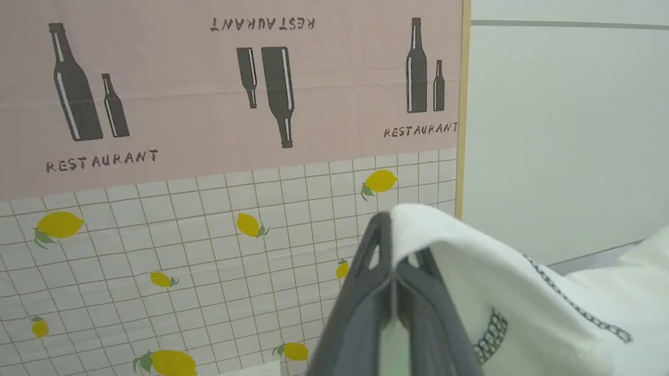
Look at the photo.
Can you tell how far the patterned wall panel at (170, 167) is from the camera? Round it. about 68 centimetres
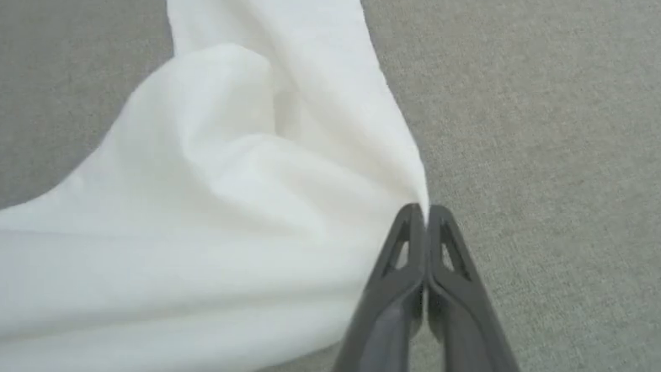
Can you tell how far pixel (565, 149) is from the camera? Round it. about 18 centimetres
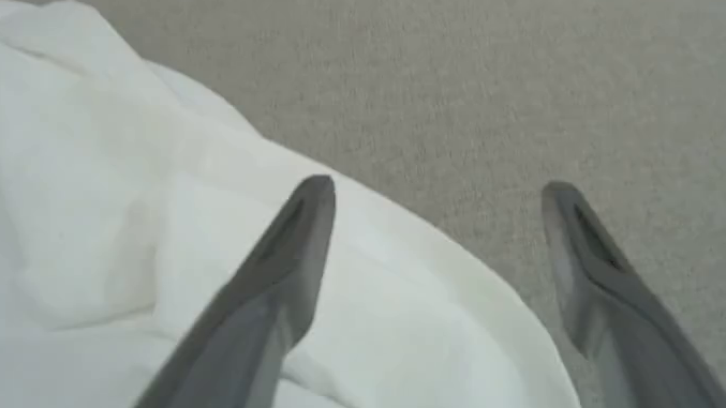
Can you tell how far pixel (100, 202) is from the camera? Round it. about 22 centimetres
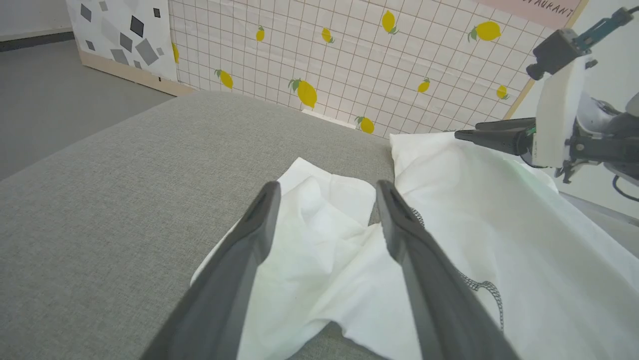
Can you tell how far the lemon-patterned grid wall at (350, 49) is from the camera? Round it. about 83 centimetres
